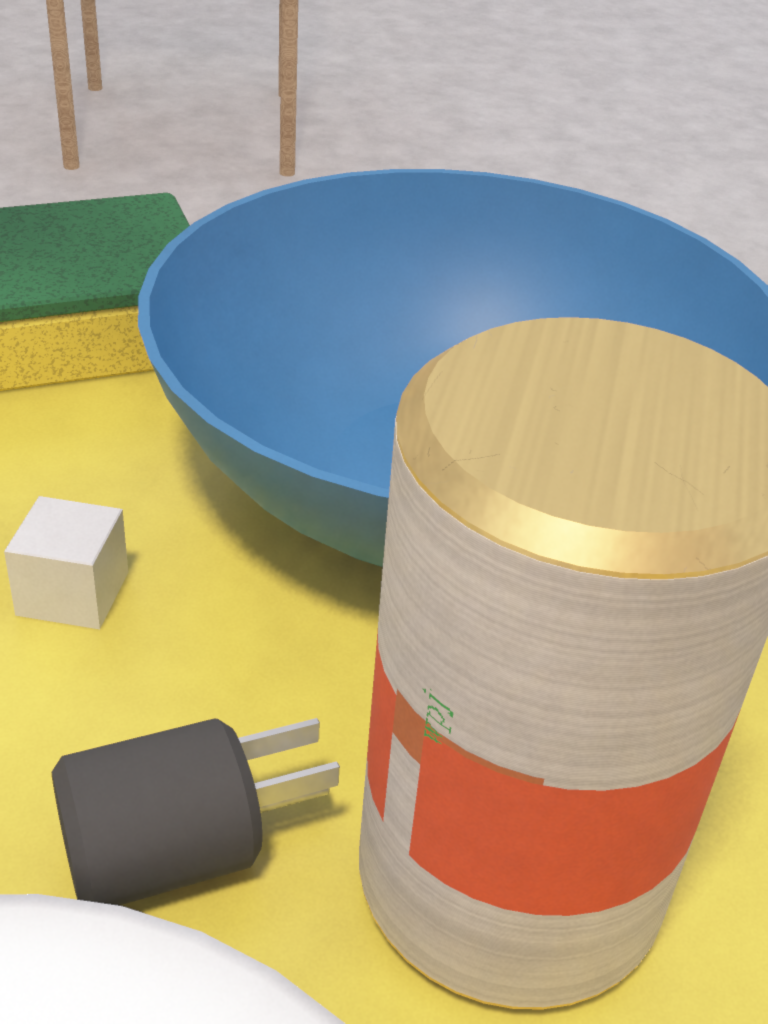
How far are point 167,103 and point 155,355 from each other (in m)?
2.272

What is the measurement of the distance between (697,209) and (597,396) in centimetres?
212.7

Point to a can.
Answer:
(558, 648)

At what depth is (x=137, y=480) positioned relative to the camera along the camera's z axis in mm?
365

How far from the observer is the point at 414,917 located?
0.766ft

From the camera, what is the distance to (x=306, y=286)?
0.399 metres

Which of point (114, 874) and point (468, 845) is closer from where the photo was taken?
point (468, 845)

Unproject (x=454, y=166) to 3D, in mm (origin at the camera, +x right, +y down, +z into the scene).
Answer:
(131, -641, 2264)

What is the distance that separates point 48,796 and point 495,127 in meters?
2.324

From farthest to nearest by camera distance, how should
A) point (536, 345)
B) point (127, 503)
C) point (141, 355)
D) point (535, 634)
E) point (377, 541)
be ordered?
point (141, 355)
point (127, 503)
point (377, 541)
point (536, 345)
point (535, 634)

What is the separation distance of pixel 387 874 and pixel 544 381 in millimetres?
103

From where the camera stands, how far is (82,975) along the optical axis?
225mm

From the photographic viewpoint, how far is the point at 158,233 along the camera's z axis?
16.58 inches

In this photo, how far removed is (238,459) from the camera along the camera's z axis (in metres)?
0.289

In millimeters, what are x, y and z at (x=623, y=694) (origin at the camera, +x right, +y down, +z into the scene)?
(36, 27, 181)

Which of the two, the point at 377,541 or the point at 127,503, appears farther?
the point at 127,503

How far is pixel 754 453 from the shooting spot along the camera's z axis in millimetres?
183

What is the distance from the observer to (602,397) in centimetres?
19.2
